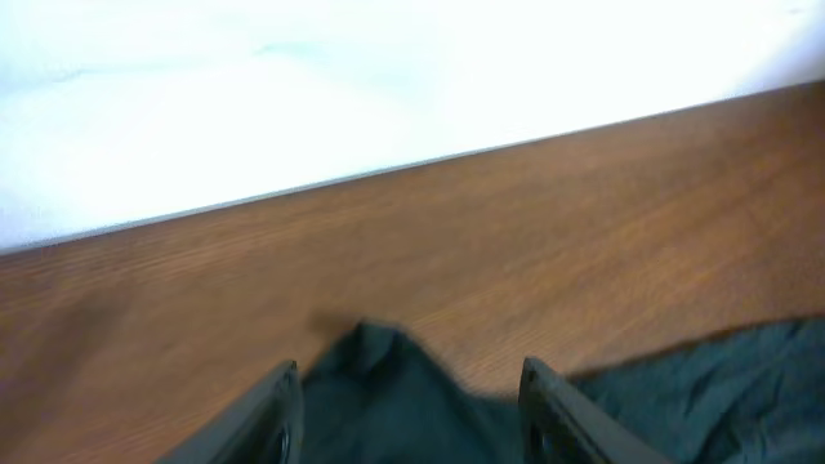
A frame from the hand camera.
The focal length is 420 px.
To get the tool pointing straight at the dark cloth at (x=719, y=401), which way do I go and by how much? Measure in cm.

Right: 18.6 cm; down: 13.0 cm

